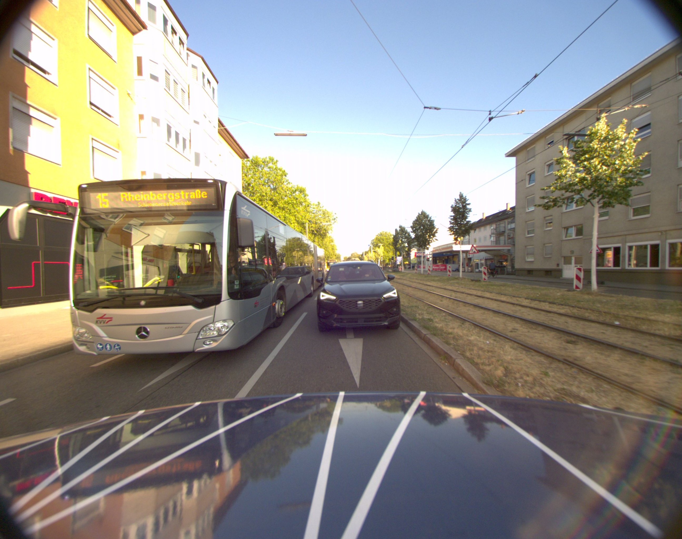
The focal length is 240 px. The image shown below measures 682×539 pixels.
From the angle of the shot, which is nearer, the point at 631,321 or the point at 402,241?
the point at 631,321

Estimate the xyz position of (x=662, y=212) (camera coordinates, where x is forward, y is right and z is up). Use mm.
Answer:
(15313, 20470, 3830)

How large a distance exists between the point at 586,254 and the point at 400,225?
23.7 metres

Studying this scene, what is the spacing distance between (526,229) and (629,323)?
2515 centimetres

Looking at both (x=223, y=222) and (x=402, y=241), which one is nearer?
(x=223, y=222)

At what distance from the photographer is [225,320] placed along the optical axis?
11.3 feet

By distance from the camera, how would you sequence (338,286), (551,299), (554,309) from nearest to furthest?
(338,286)
(554,309)
(551,299)

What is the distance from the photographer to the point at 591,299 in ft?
30.0

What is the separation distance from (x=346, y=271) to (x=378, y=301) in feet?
5.36

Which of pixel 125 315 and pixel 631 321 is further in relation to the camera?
pixel 631 321

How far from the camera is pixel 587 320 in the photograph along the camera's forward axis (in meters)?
6.30

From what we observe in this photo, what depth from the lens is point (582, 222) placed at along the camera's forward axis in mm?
20431

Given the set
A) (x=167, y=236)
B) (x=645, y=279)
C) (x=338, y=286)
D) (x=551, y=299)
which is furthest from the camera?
(x=645, y=279)

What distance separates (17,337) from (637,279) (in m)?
30.4

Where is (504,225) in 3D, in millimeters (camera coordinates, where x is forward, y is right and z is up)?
(52547, 35664, 10143)

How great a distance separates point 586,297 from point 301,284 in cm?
1135

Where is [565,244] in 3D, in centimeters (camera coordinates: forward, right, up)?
(2200, 2048, 254)

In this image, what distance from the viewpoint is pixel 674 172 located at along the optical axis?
580 inches

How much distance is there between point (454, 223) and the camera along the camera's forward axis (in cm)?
2043

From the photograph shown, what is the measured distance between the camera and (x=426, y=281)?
66.1ft

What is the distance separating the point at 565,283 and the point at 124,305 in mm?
24292

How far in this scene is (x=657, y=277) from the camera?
51.3ft

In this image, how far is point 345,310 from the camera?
4877 millimetres
